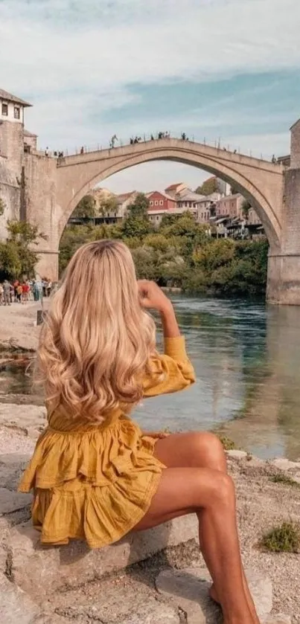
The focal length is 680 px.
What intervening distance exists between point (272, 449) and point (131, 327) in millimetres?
5444

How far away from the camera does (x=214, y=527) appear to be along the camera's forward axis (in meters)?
2.09

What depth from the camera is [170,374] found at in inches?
96.7

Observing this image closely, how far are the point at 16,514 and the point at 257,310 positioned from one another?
25.4m

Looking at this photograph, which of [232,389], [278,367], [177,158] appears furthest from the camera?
[177,158]

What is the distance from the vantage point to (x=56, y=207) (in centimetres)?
2797

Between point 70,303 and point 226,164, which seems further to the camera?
point 226,164

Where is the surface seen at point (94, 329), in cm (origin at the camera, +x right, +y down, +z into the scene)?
(-17, 6, 213)

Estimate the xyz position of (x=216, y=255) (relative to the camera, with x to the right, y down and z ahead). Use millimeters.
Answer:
(3975, -3394, 40812)

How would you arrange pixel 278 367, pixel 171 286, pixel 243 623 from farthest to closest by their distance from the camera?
pixel 171 286
pixel 278 367
pixel 243 623

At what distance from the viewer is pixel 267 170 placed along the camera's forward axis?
31.9 metres

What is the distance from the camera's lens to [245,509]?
3.38 m

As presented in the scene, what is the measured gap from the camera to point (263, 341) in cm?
1720

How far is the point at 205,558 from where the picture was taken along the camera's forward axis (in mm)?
2090

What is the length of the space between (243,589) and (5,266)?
22.8m

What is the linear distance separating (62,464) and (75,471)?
0.08 meters

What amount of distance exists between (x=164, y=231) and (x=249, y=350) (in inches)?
1582

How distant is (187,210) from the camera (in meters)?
65.3

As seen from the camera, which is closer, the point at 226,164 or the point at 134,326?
the point at 134,326

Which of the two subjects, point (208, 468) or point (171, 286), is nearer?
point (208, 468)

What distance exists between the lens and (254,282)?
121 feet

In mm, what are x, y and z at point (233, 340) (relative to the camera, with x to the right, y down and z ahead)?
(2120, 719, 17297)

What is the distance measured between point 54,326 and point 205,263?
129ft
